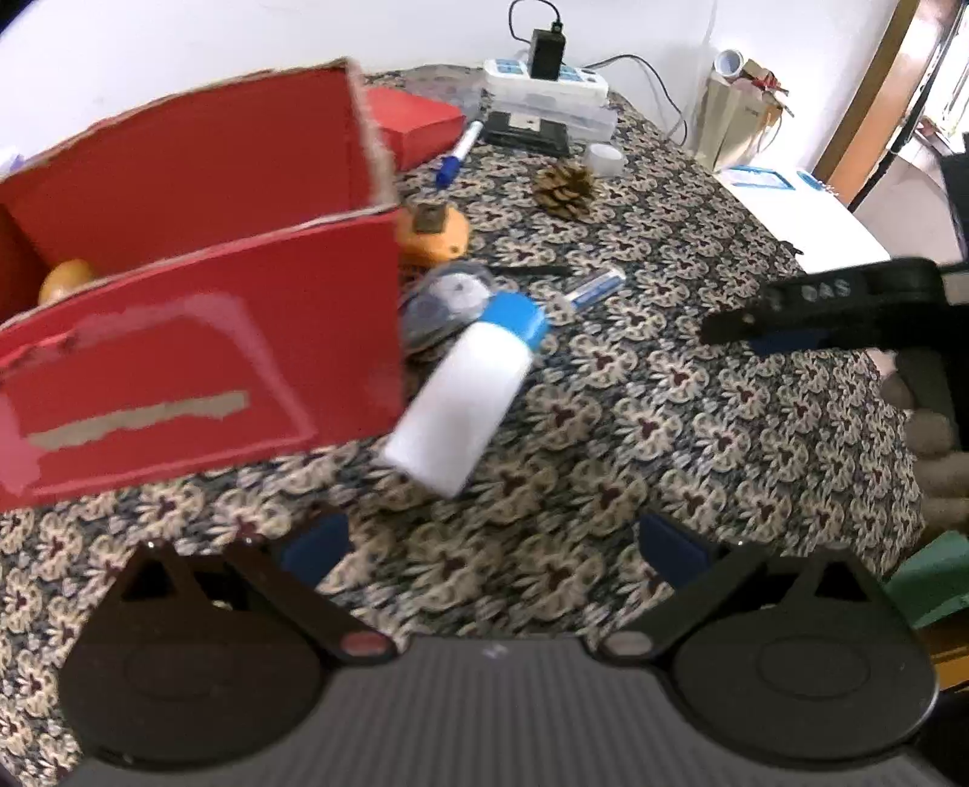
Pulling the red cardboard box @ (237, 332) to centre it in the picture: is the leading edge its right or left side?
right

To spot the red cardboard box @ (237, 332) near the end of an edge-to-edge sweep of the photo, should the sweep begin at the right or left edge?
right

